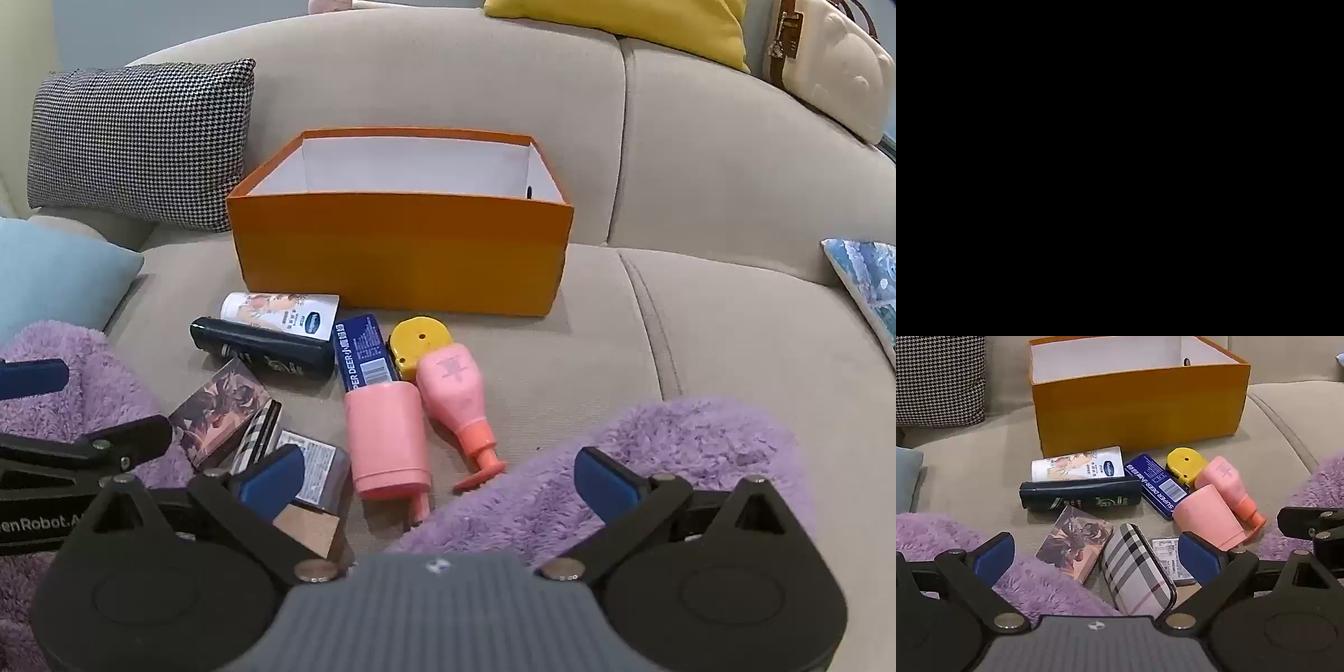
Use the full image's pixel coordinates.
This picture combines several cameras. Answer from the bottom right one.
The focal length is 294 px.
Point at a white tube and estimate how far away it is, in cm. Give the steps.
Position in the image: (1077, 464)
Edge pixels: (1031, 469), (1122, 461)
Size in pixels = √((1122 − 1031)² + (469 − 461)²) = 91 px
Physical size ≈ 11.5 cm
Distance = focal length × physical size ÷ size in pixels = 294 × 11.5 ÷ 91 = 37.2 cm
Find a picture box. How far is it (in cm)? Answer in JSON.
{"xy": [1075, 541], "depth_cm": 28.8}
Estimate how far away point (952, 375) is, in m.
0.410
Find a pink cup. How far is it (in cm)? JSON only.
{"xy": [1209, 518], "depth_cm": 27.1}
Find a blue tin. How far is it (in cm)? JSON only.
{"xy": [1155, 485], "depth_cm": 34.3}
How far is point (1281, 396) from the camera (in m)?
0.504
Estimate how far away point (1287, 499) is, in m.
0.331
